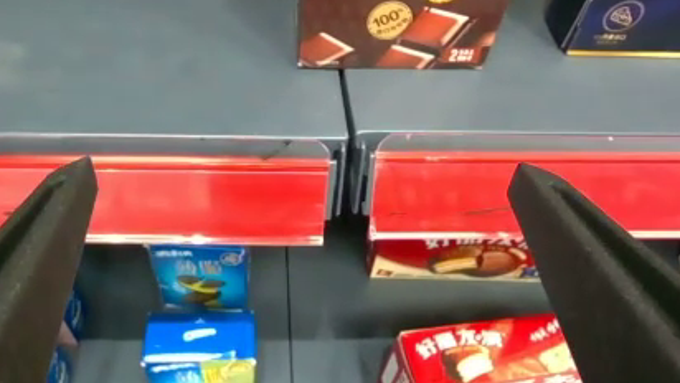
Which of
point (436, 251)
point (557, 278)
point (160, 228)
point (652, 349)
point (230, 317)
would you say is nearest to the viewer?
point (652, 349)

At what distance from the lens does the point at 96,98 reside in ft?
0.767

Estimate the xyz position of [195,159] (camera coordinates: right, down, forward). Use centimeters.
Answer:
(-6.1, -1.4, 22.1)

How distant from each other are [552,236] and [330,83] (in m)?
0.163

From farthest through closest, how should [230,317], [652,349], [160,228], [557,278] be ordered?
[230,317]
[160,228]
[557,278]
[652,349]

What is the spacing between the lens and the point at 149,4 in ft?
0.930

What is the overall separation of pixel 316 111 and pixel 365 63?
0.126 ft

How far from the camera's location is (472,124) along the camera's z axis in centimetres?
24.8

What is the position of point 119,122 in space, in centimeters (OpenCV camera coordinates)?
(-9.7, -3.0, 22.6)

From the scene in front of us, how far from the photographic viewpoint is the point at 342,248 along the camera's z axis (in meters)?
0.683

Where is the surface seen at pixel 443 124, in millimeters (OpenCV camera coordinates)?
(44, -29, 246)

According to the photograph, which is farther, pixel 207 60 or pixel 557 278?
pixel 207 60

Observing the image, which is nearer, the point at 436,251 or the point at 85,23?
the point at 85,23

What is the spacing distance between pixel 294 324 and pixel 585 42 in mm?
439

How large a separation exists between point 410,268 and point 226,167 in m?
0.471

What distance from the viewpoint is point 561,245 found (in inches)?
4.32

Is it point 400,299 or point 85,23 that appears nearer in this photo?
point 85,23

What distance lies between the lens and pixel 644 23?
279 millimetres

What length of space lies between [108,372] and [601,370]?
0.558 meters

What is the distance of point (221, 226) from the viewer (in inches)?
9.36

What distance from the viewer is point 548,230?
0.115 meters

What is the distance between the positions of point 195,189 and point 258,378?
406 millimetres

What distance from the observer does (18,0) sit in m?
0.274
